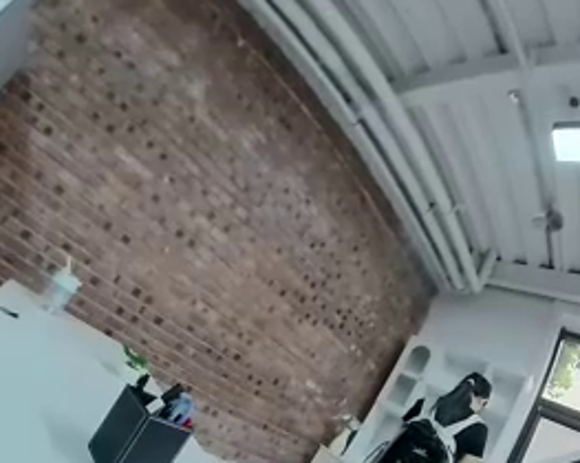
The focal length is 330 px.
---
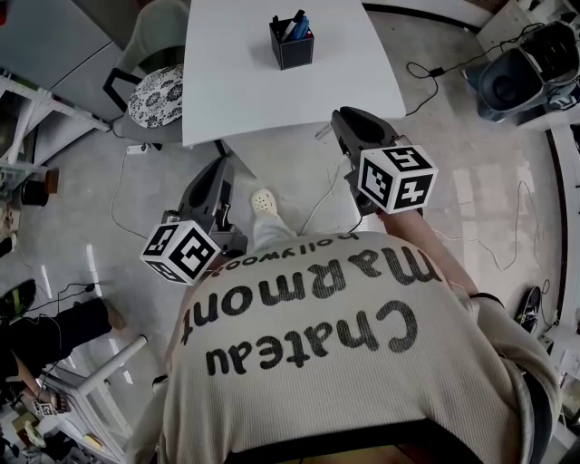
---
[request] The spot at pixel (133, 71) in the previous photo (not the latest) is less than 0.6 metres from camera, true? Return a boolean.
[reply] false
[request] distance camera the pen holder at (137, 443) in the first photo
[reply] 0.33 metres
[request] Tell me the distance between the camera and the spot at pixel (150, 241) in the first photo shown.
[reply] 1.47 metres
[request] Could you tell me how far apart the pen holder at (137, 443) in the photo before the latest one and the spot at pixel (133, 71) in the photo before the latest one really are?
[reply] 1.57 metres
